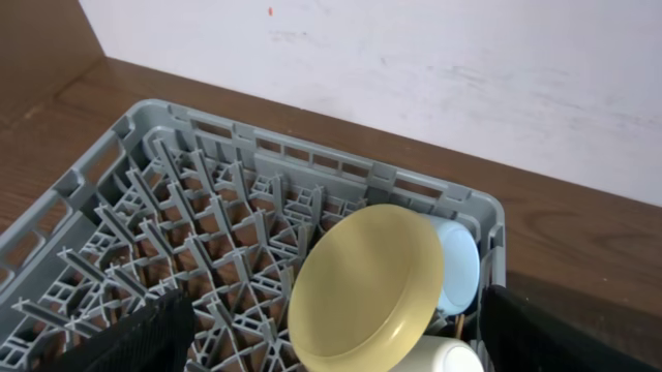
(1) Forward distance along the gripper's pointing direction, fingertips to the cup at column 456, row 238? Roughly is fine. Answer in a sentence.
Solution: The remaining forward travel before the fingers are even with the cup at column 456, row 238 is 23 centimeters.
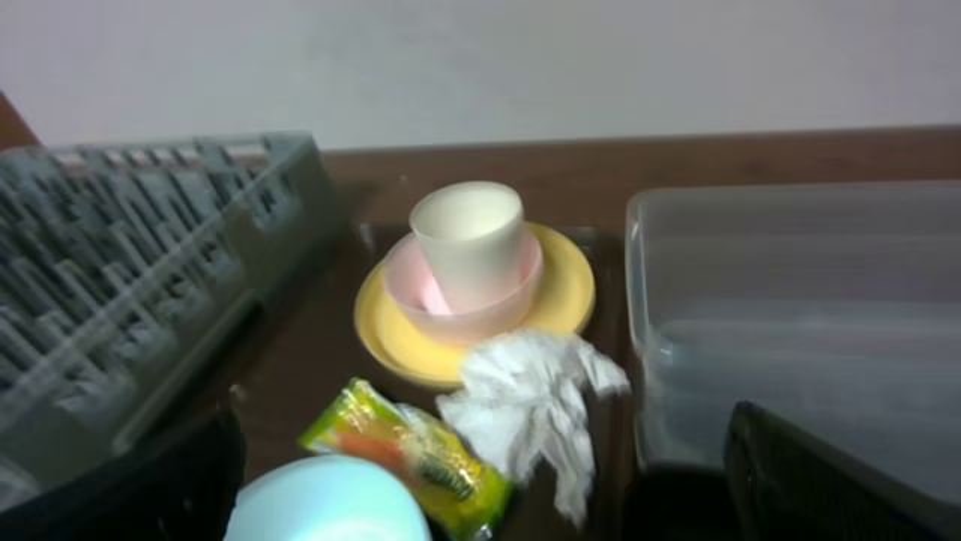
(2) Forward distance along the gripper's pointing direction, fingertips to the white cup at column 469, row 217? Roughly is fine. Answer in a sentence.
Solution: The remaining forward travel before the fingers are even with the white cup at column 469, row 217 is 27 centimeters.
